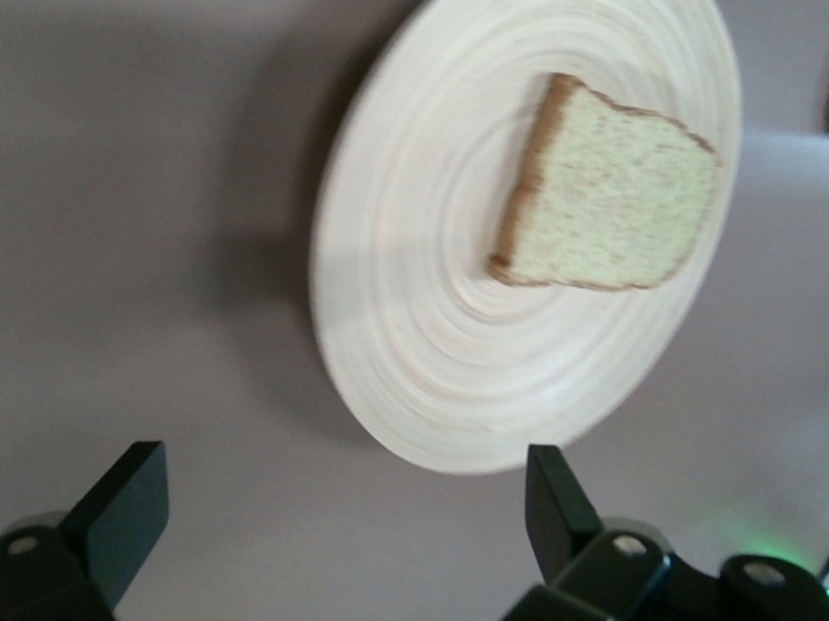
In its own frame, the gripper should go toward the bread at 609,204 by 14 cm right and 7 cm up.
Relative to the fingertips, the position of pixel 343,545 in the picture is lower.
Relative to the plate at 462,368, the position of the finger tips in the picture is lower.
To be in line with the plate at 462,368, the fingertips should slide 6 cm right.
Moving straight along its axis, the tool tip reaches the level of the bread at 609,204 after 20 cm.
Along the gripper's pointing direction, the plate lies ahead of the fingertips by 19 cm.
